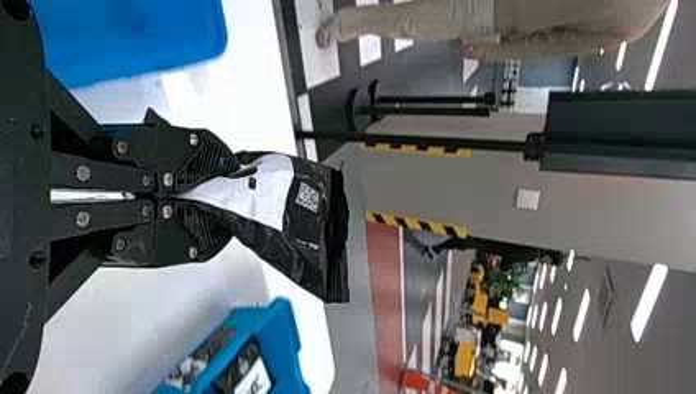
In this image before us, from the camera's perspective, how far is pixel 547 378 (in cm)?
770.3

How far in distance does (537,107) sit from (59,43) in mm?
11329

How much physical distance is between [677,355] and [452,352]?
5.489 m

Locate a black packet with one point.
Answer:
[317,237]

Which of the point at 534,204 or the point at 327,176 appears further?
the point at 534,204

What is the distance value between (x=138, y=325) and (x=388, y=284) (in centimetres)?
345.8

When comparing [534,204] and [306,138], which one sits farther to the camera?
[534,204]

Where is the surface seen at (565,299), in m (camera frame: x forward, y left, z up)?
(7.544, -4.647, -2.231)

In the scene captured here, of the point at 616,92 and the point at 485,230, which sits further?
the point at 485,230

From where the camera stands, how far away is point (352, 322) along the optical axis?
294.7 centimetres

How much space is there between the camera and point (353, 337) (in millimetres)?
3038

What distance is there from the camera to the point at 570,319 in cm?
696.2

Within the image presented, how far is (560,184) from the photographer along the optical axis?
211.8 cm

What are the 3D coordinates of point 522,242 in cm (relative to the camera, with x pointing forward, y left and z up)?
(237.3, -117.0, -31.3)

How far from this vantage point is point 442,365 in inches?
306.18

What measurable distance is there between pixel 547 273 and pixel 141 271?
9837 mm

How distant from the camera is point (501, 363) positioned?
875.1cm

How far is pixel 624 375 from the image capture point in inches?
168.78
